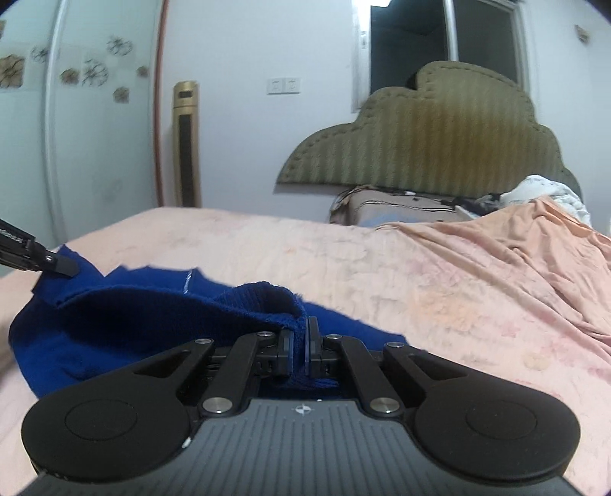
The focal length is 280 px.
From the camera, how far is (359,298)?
0.396 meters

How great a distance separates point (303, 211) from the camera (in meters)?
1.536

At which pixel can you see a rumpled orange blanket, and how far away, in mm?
(516, 244), 507 mm

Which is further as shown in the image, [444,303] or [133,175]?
[133,175]

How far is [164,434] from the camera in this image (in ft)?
0.140

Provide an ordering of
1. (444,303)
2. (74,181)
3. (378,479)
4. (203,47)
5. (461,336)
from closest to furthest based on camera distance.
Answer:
(378,479)
(461,336)
(444,303)
(74,181)
(203,47)

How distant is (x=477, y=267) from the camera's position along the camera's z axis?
0.442 metres

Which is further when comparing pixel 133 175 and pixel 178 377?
pixel 133 175

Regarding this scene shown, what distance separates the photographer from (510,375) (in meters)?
0.231

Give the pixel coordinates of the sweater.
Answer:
[115,317]

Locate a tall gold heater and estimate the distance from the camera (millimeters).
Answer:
(187, 145), 1207 millimeters

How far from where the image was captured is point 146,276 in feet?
1.343

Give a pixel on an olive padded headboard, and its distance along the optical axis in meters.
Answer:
(428, 141), 1.289 meters

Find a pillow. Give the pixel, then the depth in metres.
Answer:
[393, 210], 1.022 metres

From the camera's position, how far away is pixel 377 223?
34.99 inches

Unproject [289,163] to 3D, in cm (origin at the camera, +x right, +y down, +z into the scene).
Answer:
(-6.8, -47.6, 141.4)

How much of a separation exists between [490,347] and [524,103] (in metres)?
1.710

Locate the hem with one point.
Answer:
(264,296)

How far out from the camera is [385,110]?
1257 millimetres

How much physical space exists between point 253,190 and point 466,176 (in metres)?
1.187

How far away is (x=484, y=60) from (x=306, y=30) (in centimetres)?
105.2

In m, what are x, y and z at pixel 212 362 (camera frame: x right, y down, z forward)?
(-0.029, 0.035, 0.086)

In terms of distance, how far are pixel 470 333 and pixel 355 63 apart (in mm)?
1451
